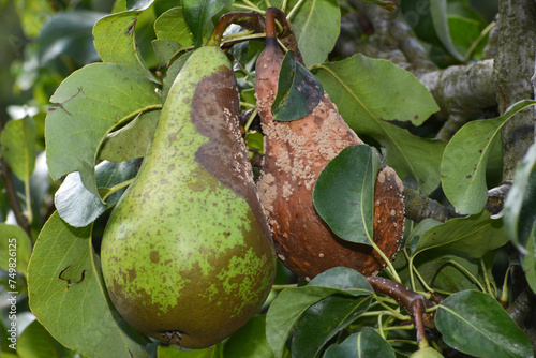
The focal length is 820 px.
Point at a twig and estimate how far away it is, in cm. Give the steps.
Location: (406, 302)
Endpoints: (368, 277), (434, 327)
Apparent size = √((434 − 368)² + (327 − 277)²) = 83 px
Physical size ≈ 2.8 cm
Distance from the camera = focal length × physical size ÷ apparent size = 820 × 2.8 ÷ 83 = 27.7 cm
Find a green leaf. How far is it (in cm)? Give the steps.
Location: (382, 105)
Endpoints: (342, 60), (438, 182)
Apparent size = √((438 − 342)² + (182 − 60)²) = 155 px
Physical size ≈ 6.6 cm
Distance from the camera = focal length × physical size ÷ apparent size = 820 × 6.6 ÷ 155 = 34.9 cm
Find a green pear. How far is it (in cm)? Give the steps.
Location: (191, 218)
Endpoints: (180, 344), (208, 46)
Apparent size = √((208 − 180)² + (344 − 46)²) = 299 px
Physical size ≈ 9.9 cm
Distance from the camera = focal length × physical size ÷ apparent size = 820 × 9.9 ÷ 299 = 27.2 cm
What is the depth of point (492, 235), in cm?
31.1
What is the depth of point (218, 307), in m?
0.267
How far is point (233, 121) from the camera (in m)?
0.301
